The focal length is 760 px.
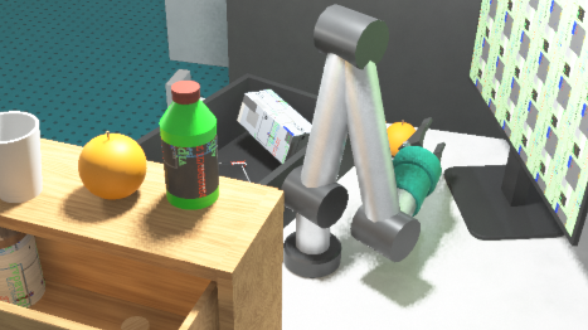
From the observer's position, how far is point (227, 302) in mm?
785

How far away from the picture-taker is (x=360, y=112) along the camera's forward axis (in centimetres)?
106.1

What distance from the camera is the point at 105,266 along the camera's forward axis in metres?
0.893

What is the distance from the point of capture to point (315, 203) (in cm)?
110.9

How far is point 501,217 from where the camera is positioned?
4.316ft

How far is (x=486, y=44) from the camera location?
1.419 meters

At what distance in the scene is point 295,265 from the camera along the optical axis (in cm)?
117.8

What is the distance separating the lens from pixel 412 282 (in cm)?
118.2

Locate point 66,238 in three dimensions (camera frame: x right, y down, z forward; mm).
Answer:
(-248, 80, 819)

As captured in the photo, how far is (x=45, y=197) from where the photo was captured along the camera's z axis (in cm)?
86.6
